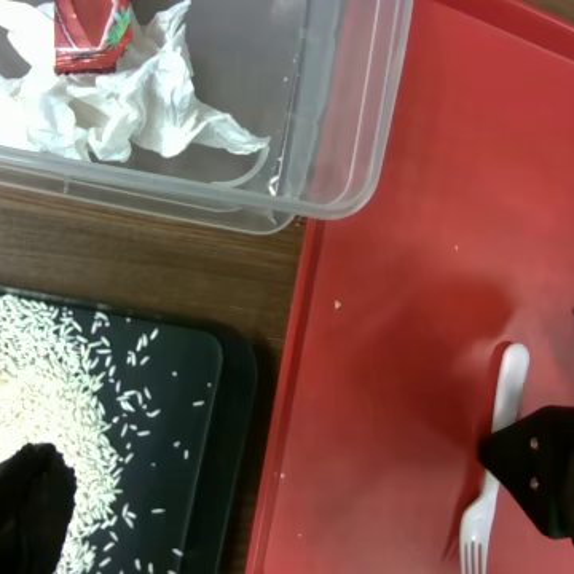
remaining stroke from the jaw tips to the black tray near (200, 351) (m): 0.163
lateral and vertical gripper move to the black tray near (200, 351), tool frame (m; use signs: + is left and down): (0.064, 0.080)
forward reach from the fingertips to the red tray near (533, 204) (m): 0.269
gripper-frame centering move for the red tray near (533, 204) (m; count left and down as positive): (-0.144, 0.030)
